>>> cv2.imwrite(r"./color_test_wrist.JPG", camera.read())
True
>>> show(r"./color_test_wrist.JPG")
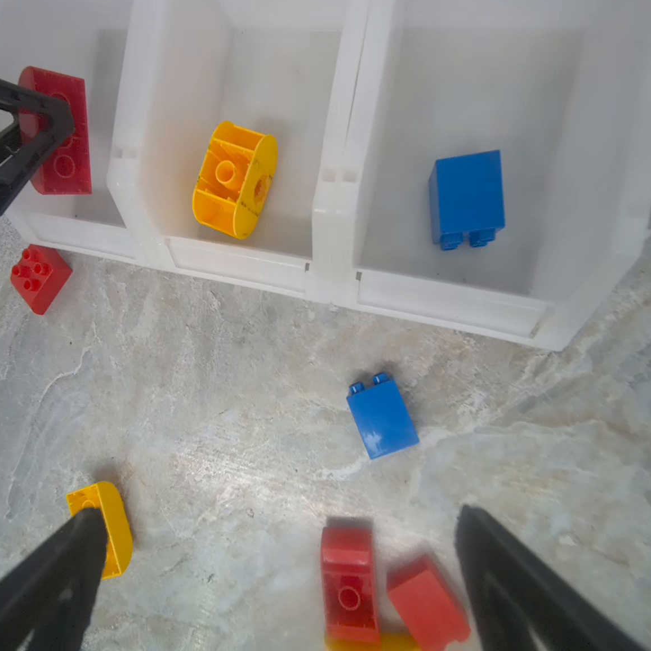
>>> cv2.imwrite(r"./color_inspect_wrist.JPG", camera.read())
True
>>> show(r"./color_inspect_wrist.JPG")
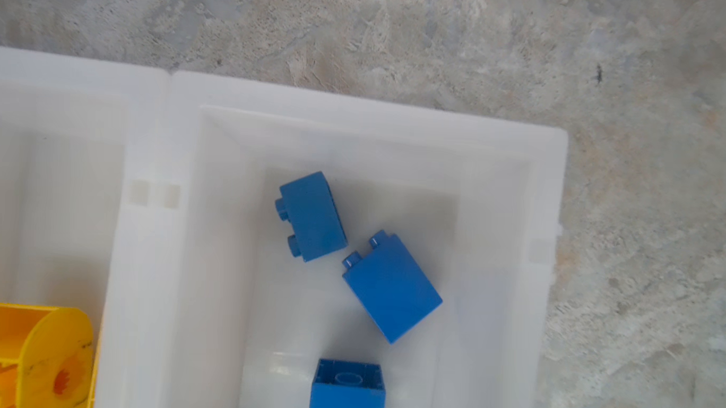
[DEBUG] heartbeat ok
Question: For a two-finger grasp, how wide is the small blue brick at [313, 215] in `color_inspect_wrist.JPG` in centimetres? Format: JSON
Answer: {"result_cm": 2.0}

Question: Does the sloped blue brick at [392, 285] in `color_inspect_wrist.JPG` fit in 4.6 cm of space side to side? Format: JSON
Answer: {"result": true}

